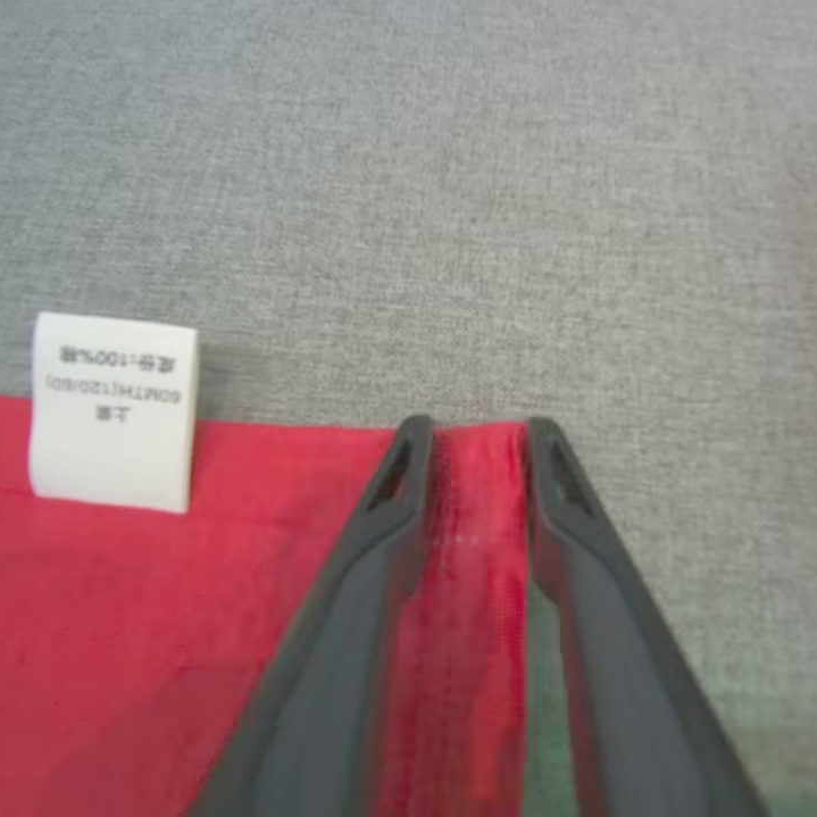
What 3D move in camera directions (left/right, up/down, forward/back) takes the red garment located at (19, 639) to the position of the label located at (116, 366)? -> right by 17mm, up by 44mm, forward by 0mm
Looking at this image, is the label too wide for a gripper whose fingers open to 50mm? -> no
